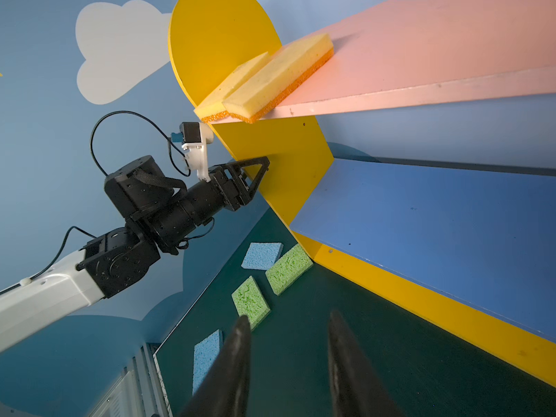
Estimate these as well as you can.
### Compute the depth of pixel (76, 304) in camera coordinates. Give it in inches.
12.2 in

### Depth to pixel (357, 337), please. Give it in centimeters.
45.0 cm

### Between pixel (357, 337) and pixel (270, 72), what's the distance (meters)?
0.446 m

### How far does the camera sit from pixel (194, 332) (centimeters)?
68.1 cm

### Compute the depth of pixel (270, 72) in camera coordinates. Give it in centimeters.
22.9 cm

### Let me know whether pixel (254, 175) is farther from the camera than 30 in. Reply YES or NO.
NO

